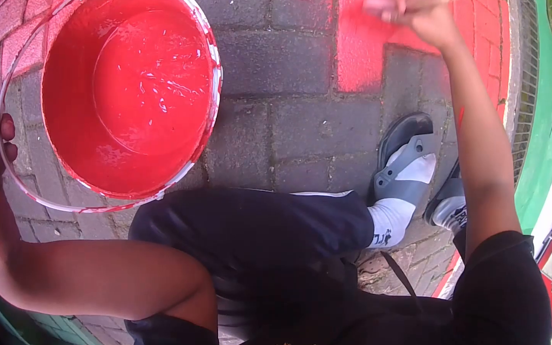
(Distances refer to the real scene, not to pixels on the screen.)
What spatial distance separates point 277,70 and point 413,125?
0.28m

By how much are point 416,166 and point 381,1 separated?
30.0cm

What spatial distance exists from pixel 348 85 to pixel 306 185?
192mm

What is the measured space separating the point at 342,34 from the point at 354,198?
28.4 centimetres

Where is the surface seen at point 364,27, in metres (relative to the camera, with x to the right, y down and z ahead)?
(0.143, -0.244, 0.324)

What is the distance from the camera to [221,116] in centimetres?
34.5

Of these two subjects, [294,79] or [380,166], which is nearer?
[294,79]

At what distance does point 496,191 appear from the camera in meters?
0.22

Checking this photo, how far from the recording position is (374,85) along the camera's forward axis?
37.6 centimetres

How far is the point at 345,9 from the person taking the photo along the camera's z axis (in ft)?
1.01

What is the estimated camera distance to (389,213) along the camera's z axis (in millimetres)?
379

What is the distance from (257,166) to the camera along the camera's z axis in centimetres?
39.0

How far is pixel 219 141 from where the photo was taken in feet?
1.18

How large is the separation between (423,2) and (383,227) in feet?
1.19

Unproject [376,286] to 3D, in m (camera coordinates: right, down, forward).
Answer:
(0.310, 0.383, 0.657)

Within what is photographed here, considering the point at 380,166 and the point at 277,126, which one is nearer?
the point at 277,126

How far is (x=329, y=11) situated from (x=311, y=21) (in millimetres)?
37

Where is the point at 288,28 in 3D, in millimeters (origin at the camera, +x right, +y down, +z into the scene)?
(12, -216, 310)

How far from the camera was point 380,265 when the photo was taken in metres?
0.62

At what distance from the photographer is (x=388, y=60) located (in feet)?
1.19
